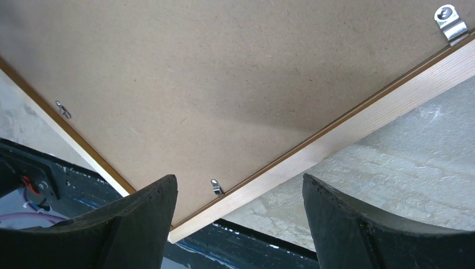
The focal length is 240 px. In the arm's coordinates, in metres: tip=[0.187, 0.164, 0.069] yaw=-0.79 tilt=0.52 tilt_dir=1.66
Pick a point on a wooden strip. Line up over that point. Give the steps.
Wooden strip: at (449, 68)
Spot straight below the gripper: (268, 140)
Gap right in the image ~ 0.096 m
Gap up in the image ~ 0.067 m
Image right, in the arm's axes = (cos(yaw), sin(yaw)) = (cos(-0.79), sin(-0.79)) = (0.704, -0.710)
Image up, in the arm's axes = (-sin(yaw), cos(yaw)) = (0.710, 0.704)
Move = gap right * image right + gap up * image up = 0.096 * (0.704, -0.710) + 0.067 * (0.710, 0.704) = (0.115, -0.021) m
Goal = tip + move = (0.187, 0.164) + (0.115, -0.021) = (0.302, 0.143) m
Length of the move = sqrt(0.115**2 + (-0.021)**2) = 0.117 m
Lined up before the move (within 0.02 m)? 0.117 >= 0.02, so no
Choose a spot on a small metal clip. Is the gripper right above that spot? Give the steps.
Small metal clip: at (217, 188)
Spot straight below the gripper: (268, 140)
Gap right in the image ~ -0.048 m
Gap up in the image ~ -0.062 m
Image right, in the arm's axes = (cos(yaw), sin(yaw)) = (cos(-0.79), sin(-0.79)) = (0.704, -0.710)
Image up, in the arm's axes = (-sin(yaw), cos(yaw)) = (0.710, 0.704)
Move = gap right * image right + gap up * image up = -0.048 * (0.704, -0.710) + (-0.062) * (0.710, 0.704) = (-0.078, -0.010) m
Goal = tip + move = (0.187, 0.164) + (-0.078, -0.010) = (0.109, 0.154) m
Length of the move = sqrt((-0.078)**2 + (-0.010)**2) = 0.079 m
Lined up (within 0.02 m)? 0.079 >= 0.02, so no
